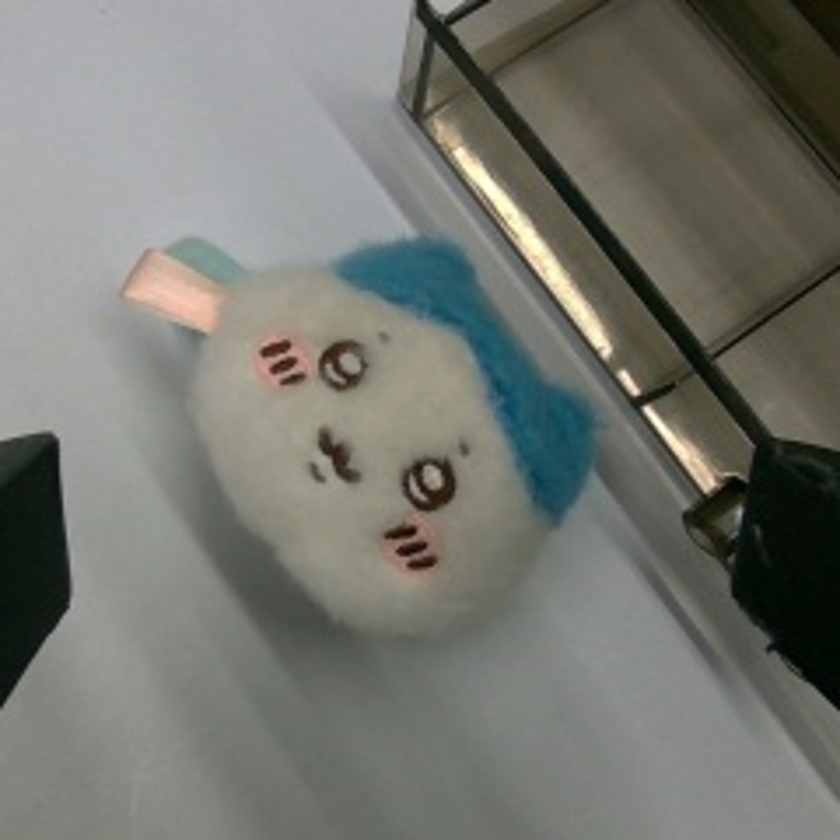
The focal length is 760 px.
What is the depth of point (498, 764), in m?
0.135
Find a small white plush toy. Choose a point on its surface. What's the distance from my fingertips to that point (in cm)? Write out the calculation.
Where the fingertips would meet: at (391, 463), depth ≈ 11.2 cm
Small white plush toy: at (386, 449), depth ≈ 10.8 cm
Forward = object depth − fingertip depth = 10.8 − 11.2 = -0.4 cm
Right of the fingertips ≈ -0.1 cm
Down from the fingertips ≈ -0.2 cm
Distance = √(forward² + right² + down²) = √((-0.4)² + (-0.1)² + (-0.2)²) = 0.5 cm
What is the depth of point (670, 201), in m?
0.155
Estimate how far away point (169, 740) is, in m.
0.133
